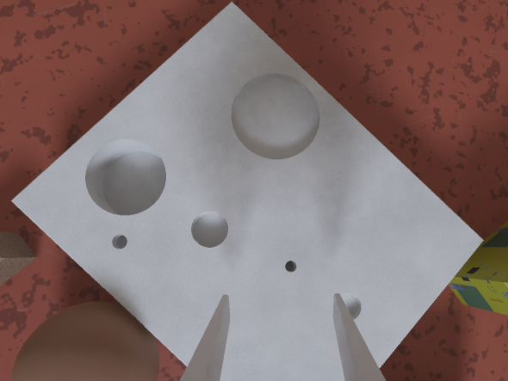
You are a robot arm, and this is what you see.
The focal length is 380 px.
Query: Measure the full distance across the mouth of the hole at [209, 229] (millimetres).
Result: 19 millimeters
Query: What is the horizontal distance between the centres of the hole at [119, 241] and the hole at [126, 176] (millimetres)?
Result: 34 millimeters
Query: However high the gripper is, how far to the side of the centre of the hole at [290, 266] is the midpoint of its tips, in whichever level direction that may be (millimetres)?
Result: 19 millimeters
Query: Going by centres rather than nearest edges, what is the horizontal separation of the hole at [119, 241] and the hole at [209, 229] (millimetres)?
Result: 46 millimeters
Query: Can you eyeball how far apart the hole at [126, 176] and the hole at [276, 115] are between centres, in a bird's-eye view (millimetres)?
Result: 86 millimeters
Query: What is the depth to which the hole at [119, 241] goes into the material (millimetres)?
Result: 7 millimeters
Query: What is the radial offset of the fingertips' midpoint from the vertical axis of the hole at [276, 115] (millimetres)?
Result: 100 millimeters
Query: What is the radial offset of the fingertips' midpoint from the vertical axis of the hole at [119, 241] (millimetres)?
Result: 86 millimeters
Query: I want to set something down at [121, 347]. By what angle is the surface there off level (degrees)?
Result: 50 degrees
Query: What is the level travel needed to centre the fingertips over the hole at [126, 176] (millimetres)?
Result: 101 millimeters
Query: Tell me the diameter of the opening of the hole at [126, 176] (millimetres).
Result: 40 millimeters
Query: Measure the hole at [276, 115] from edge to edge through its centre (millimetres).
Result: 49 millimeters
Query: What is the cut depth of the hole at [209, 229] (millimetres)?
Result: 10 millimeters
